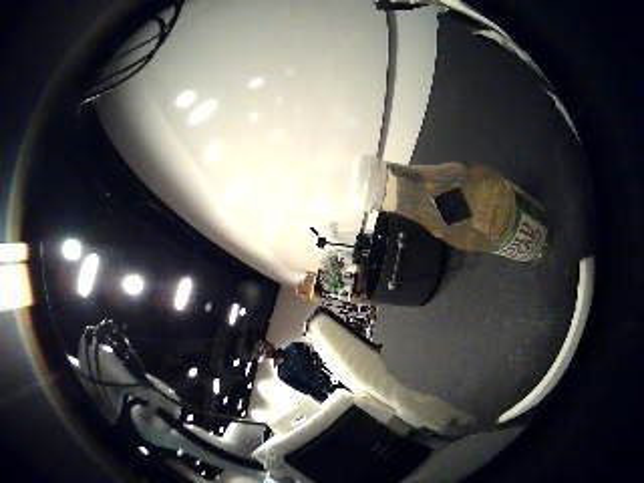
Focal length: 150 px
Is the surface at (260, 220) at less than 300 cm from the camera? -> Yes.
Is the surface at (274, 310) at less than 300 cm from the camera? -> No.
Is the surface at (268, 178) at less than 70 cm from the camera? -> No.
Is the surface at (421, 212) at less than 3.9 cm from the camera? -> No.
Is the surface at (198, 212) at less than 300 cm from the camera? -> Yes.
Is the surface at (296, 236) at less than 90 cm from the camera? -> No.
